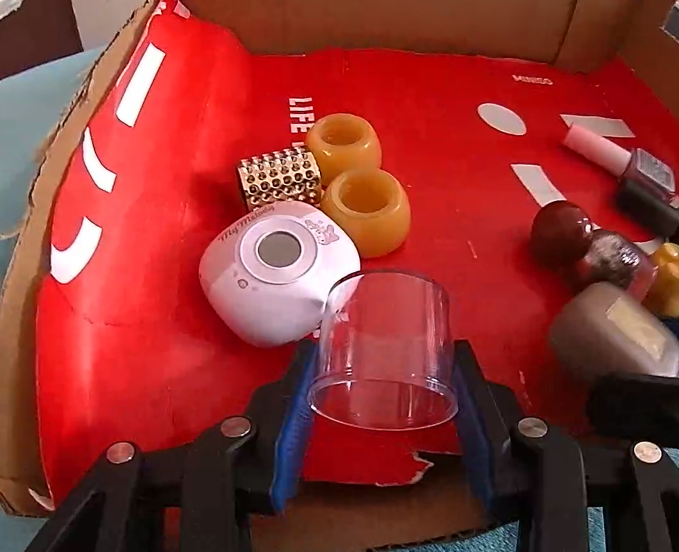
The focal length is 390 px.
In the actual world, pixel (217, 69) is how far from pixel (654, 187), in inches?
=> 10.0 inches.
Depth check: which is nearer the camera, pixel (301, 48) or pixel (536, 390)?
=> Pixel (536, 390).
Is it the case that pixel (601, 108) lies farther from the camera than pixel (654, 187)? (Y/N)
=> Y.
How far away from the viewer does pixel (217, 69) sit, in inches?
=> 7.4 inches.
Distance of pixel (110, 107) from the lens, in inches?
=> 5.0 inches.
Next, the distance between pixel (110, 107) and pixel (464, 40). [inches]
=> 9.2 inches.
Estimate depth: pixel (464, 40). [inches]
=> 9.3 inches.
